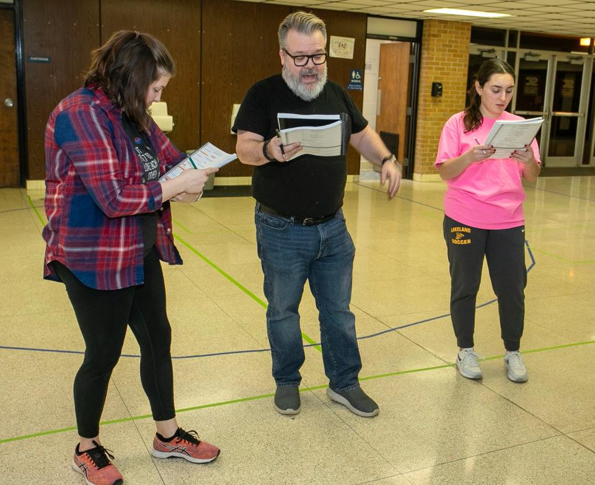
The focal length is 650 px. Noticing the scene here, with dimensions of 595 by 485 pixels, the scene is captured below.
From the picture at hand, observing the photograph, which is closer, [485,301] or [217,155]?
[217,155]

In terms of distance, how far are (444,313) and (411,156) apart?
7155 millimetres

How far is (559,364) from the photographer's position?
11.5 ft

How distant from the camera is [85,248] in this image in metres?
2.08

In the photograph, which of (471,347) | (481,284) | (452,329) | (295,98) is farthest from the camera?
(481,284)

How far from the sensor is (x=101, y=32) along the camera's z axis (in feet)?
28.5

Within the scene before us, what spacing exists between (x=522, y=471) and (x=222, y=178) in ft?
25.8

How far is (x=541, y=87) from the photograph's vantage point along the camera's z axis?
12.8 meters

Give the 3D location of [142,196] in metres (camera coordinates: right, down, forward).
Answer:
(-0.49, -0.14, 2.08)

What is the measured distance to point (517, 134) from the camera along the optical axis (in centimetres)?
290

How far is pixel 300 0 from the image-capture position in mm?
9148

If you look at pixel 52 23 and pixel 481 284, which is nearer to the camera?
pixel 481 284

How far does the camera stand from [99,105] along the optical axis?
2.02m

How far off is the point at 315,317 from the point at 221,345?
2.49ft

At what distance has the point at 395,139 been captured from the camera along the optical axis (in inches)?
444

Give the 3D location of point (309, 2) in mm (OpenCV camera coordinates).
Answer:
(170, -3385, 9227)

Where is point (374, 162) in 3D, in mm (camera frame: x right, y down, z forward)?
(339, -350, 2879)

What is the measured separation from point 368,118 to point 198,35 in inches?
151

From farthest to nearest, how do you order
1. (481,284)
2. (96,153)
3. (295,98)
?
(481,284), (295,98), (96,153)

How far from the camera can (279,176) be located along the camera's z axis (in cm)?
270

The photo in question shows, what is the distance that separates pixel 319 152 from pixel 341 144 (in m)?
0.10

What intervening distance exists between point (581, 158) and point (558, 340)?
35.8 feet

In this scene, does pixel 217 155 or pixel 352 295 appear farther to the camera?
pixel 352 295
